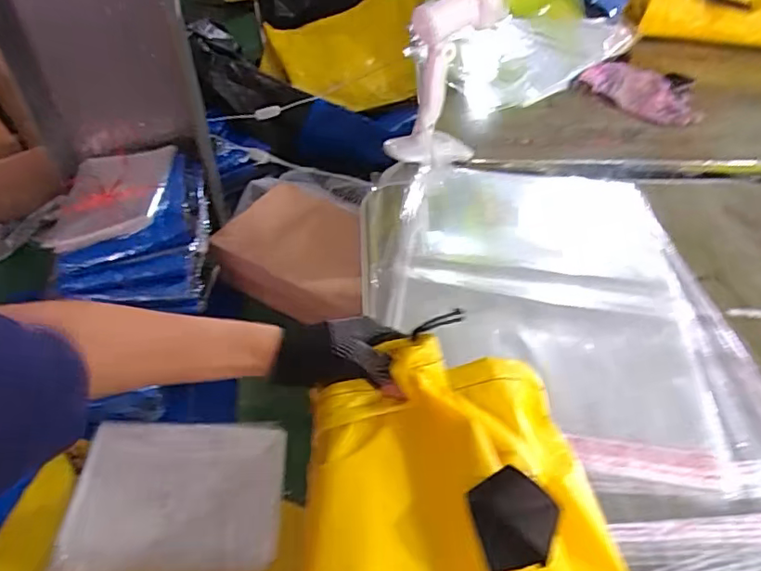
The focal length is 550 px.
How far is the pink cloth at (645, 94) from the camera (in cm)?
95.3
